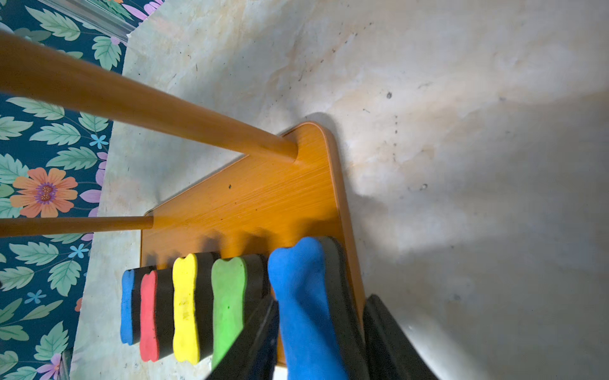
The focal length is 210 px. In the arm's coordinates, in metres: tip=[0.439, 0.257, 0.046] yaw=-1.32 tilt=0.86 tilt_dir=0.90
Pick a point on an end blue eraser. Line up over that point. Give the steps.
End blue eraser: at (303, 289)
Where the gripper would land: (314, 306)
Offset right in the image: about -0.006 m
Offset up in the image: about 0.006 m
Image right, in the arm's axes = (cos(yaw), sin(yaw)) = (cos(-1.32), sin(-1.32)) = (0.248, -0.969)
Image up, in the arm's axes = (-sin(yaw), cos(yaw)) = (0.969, 0.248)
Move = offset right * image right + offset up * image up = -0.006 * (0.248, -0.969) + 0.006 * (0.969, 0.248) = (0.004, 0.007) m
Target = tip + move = (0.439, 0.257) + (0.004, 0.007) = (0.443, 0.264) m
Length of the move = sqrt(0.004^2 + 0.007^2) = 0.008 m
Already lined up (within 0.02 m)? 0.008 < 0.02, so yes
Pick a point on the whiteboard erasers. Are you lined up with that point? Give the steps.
Whiteboard erasers: at (186, 306)
Where the gripper would land: (314, 306)
Offset right in the image: about -0.124 m
Offset up in the image: about -0.025 m
Image right, in the arm's axes = (cos(yaw), sin(yaw)) = (cos(-1.32), sin(-1.32)) = (0.248, -0.969)
Image up, in the arm's axes = (-sin(yaw), cos(yaw)) = (0.969, 0.248)
Move = offset right * image right + offset up * image up = -0.124 * (0.248, -0.969) + (-0.025) * (0.969, 0.248) = (-0.055, 0.114) m
Target = tip + move = (0.439, 0.257) + (-0.055, 0.114) = (0.384, 0.371) m
Length of the move = sqrt((-0.055)^2 + 0.114^2) = 0.127 m
Lined up (within 0.02 m)? 0.127 >= 0.02, so no
